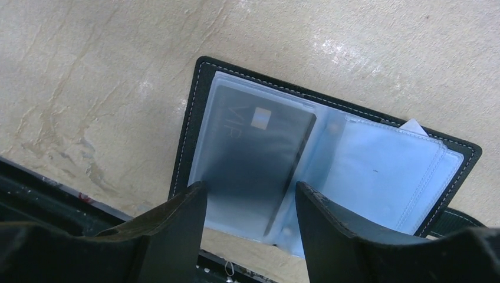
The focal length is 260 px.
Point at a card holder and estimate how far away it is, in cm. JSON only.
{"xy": [294, 135], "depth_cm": 13.7}
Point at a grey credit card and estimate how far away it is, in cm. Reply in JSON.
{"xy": [259, 129], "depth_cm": 13.7}
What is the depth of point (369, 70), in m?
0.13
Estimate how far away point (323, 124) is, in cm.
13.4
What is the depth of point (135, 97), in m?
0.15
